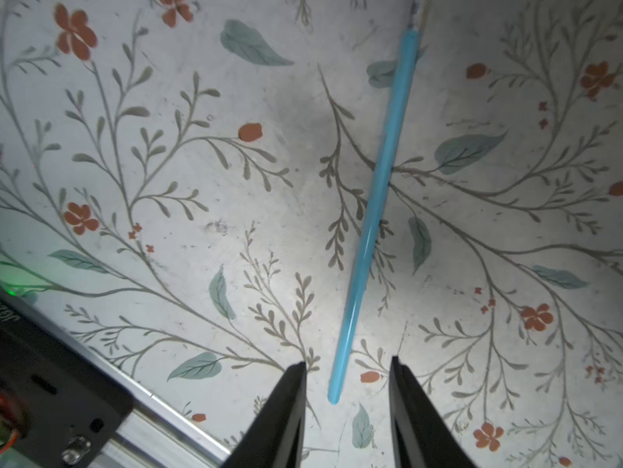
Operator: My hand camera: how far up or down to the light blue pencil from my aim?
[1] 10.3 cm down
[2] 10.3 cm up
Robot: [2] 10.3 cm up
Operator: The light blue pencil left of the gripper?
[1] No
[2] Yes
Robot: [1] No
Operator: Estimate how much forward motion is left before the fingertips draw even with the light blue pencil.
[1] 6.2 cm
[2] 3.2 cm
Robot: [1] 6.2 cm
